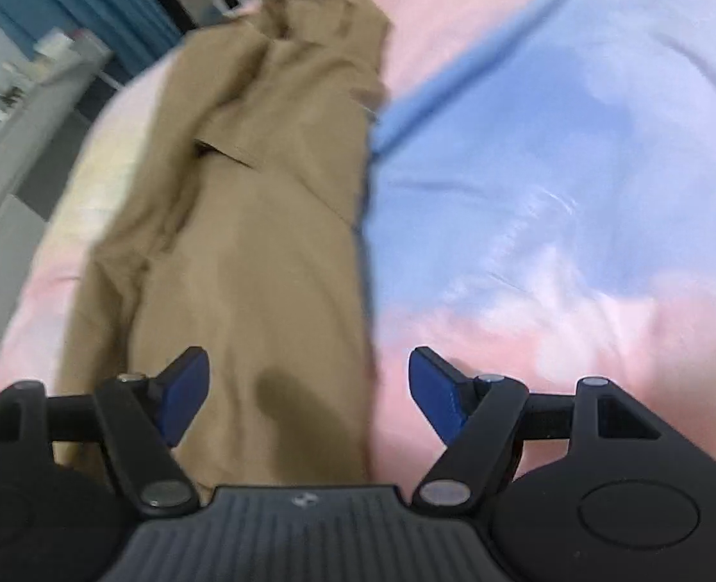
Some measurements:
Which sits closer to the camera, the spot at (391, 64) or the bedspread located at (587, 153), in this frame? -> bedspread located at (587, 153)
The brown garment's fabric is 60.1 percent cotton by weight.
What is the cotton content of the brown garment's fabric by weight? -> 60.1 percent
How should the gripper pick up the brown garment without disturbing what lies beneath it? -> It should pinch a loose fold of the garment gently and lift it straight up, without catching the bedding.
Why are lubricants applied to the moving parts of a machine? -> Lubricants reduce friction and wear between surfaces that move against each other.
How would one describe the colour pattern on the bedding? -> It has soft, blended patches of pastel colours, including blue, pink and white.
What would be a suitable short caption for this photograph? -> Garment laid out on a bed
